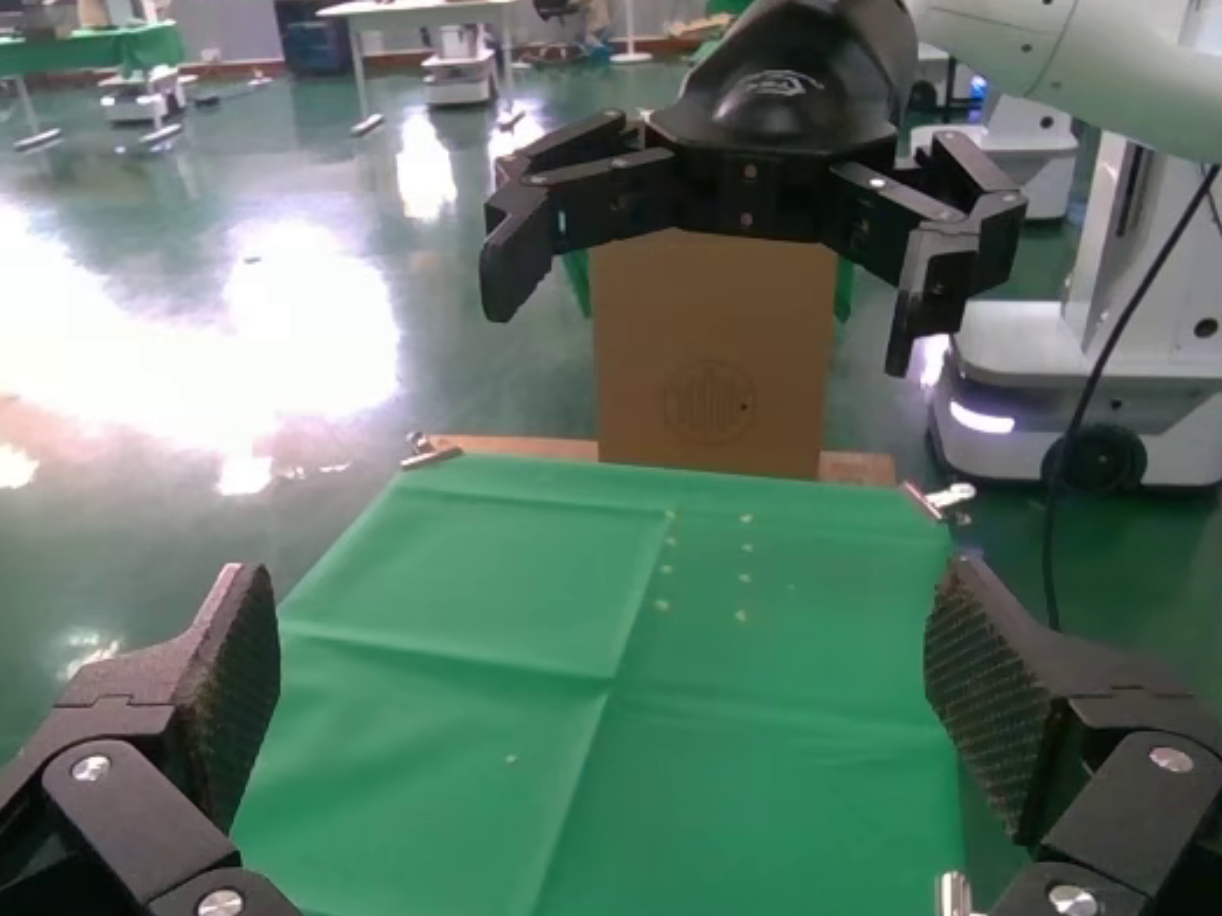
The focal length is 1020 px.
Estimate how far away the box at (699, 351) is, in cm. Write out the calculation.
Real size ≈ 39.1 cm
Edges: (593, 342), (829, 362)
Size in the image = sqrt((829 - 593)^2 + (362 - 342)^2) = 237 px
Distance = focal length * real size / size in the image = 1020 * 39.1 / 237 = 168.3 cm
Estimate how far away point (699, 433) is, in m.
1.794
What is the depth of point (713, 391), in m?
1.744
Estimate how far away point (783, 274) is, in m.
1.609
